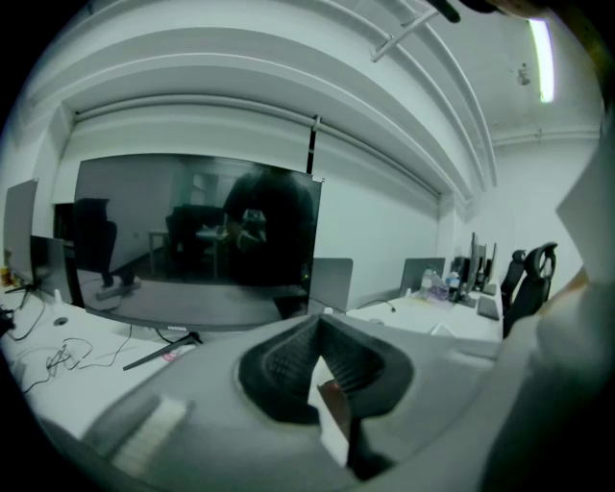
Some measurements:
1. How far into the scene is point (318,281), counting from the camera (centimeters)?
approximately 48.3 cm
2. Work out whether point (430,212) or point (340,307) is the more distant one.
point (430,212)
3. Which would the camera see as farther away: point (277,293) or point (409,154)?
point (409,154)
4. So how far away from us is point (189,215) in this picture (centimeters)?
approximately 20.1 cm
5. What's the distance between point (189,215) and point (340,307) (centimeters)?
approximately 55.4 cm
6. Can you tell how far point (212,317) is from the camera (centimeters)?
approximately 23.6 cm
